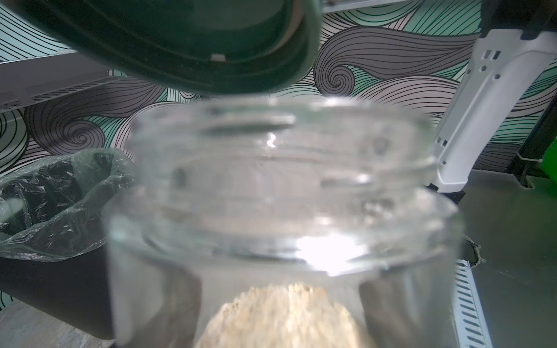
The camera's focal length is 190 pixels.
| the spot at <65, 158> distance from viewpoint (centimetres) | 33.2 |
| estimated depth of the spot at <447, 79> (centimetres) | 51.2 |
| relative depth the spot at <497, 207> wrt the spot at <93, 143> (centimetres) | -9.6 |
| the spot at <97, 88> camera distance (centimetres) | 53.1 |
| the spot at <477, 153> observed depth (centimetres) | 28.1 |
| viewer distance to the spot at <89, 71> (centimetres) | 39.2 |
